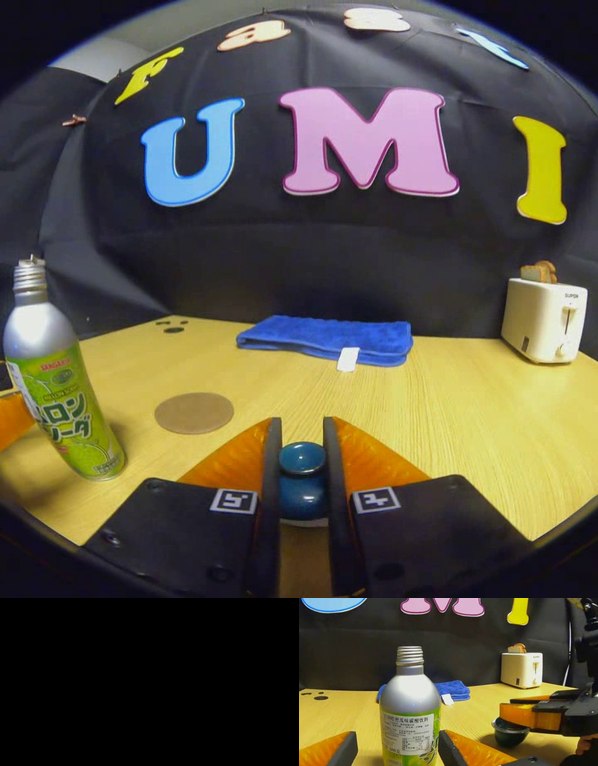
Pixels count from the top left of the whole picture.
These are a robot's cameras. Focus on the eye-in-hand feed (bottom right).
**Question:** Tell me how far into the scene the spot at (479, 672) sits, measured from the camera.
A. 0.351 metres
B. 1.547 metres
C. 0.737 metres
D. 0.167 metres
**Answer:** C

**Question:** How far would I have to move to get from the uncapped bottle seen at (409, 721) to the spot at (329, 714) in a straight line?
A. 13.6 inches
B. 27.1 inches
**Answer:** A

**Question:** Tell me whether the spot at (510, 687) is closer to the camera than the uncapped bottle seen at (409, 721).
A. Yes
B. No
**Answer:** B

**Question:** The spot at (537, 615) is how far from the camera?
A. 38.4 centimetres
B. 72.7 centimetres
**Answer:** B

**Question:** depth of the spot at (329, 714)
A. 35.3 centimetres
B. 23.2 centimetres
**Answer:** A

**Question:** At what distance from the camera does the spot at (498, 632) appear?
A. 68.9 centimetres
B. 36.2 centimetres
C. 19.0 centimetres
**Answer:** A

